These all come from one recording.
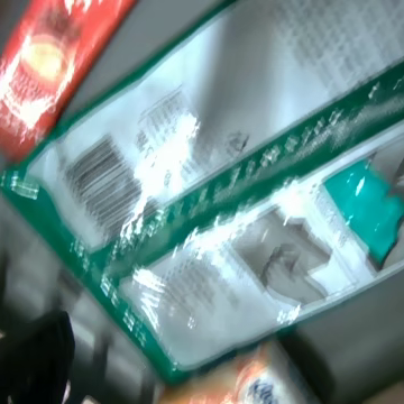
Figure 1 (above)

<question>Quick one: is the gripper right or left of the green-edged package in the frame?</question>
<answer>Left.</answer>
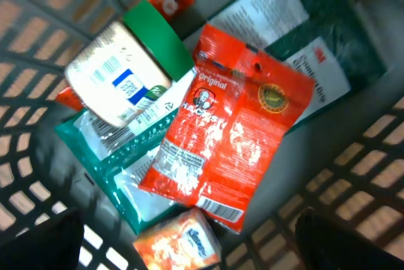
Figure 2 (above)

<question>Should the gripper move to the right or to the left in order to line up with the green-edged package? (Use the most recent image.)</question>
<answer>Left.</answer>
